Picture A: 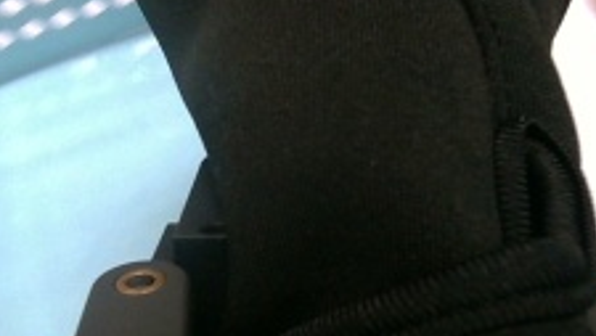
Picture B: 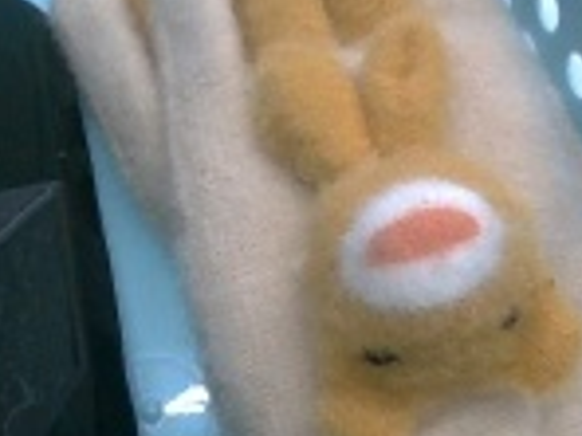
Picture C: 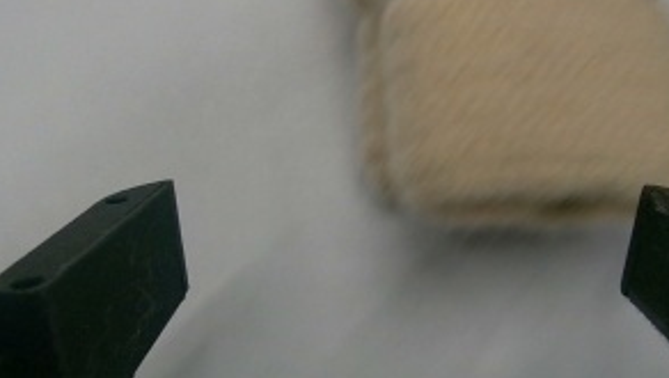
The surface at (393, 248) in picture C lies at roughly 5 inches from the camera.
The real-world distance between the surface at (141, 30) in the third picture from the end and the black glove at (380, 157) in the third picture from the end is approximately 9 inches.
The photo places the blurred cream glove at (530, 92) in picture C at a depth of 4 inches.
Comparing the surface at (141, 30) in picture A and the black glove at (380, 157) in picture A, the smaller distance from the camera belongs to the black glove at (380, 157) in picture A.
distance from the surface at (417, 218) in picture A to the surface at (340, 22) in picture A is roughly 1 inch
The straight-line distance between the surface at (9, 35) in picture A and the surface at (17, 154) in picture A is 2 inches.
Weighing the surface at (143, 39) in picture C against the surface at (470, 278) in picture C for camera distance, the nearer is the surface at (470, 278) in picture C.
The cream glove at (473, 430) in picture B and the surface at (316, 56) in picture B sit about 3 inches from each other.
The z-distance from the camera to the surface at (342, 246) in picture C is 5 inches.
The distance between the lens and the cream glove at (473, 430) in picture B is 5 inches.
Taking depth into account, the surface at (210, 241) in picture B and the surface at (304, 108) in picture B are 1 inch apart.
